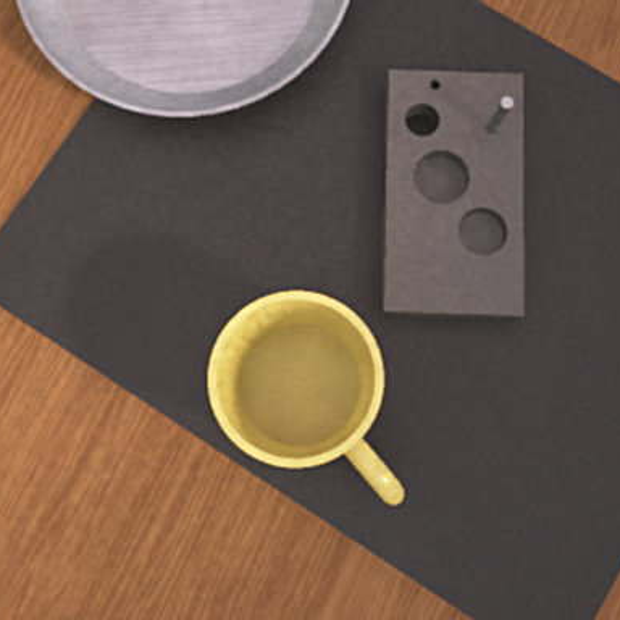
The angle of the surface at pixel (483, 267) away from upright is 90 degrees.
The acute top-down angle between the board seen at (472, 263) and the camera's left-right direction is 88 degrees.
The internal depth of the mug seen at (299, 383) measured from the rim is 5.9 centimetres.
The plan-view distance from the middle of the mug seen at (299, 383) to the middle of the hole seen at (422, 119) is 15.0 centimetres.
